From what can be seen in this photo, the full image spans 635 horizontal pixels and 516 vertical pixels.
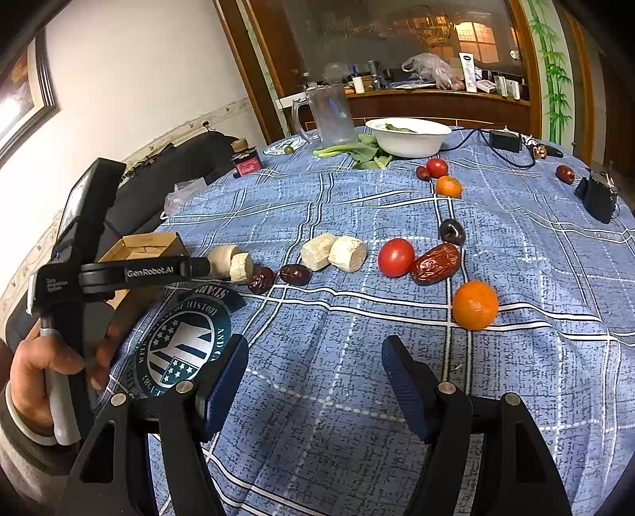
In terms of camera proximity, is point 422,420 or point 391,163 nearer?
point 422,420

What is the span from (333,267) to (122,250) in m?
0.420

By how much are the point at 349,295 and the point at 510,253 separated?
0.508 ft

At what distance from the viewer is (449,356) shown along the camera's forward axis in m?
0.132

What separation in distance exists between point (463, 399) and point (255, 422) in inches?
4.87

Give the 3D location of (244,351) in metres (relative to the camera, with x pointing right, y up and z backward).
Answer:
(-0.033, -0.037, -0.109)

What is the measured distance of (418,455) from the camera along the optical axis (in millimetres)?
95

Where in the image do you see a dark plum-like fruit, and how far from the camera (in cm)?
[451,231], 19.0 cm

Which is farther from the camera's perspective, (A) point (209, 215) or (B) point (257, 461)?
(A) point (209, 215)

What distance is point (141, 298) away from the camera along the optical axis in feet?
0.800

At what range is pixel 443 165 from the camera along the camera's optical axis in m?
0.280

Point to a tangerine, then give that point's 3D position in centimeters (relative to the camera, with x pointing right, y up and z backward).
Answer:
(475, 305), at (10.2, -2.0, -12.8)

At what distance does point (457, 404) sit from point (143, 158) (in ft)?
5.124

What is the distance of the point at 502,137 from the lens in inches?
12.55

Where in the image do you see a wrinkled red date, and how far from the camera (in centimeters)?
(435, 263), 16.5 centimeters

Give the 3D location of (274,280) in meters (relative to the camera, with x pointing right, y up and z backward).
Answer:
(-0.037, -0.007, -0.228)

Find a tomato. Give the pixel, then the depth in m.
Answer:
[396,257], 0.180 m

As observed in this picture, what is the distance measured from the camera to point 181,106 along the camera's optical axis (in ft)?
3.524

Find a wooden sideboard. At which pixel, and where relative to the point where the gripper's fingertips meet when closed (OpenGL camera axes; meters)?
(437, 105), offset (0.453, 0.653, -0.521)

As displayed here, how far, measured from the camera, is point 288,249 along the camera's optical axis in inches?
10.04

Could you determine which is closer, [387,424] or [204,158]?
[387,424]

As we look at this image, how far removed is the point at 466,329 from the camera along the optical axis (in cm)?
14.0
